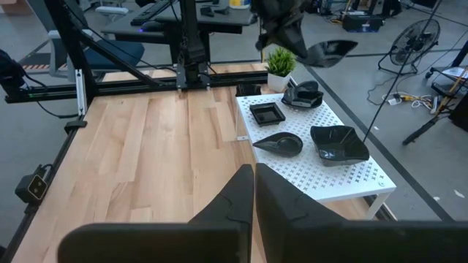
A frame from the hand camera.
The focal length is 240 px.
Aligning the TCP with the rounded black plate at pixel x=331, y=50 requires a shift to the right.
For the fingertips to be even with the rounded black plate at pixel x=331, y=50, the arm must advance 40 centimeters.
